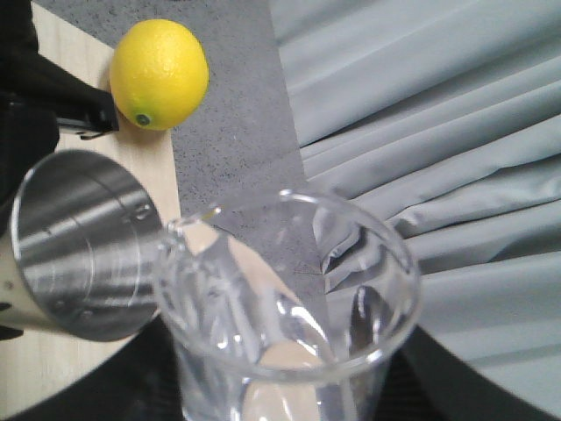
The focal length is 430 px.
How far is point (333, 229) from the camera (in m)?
0.119
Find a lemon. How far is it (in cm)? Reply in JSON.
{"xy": [159, 69], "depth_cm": 26.9}
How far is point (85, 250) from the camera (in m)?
0.130
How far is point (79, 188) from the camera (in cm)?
12.7
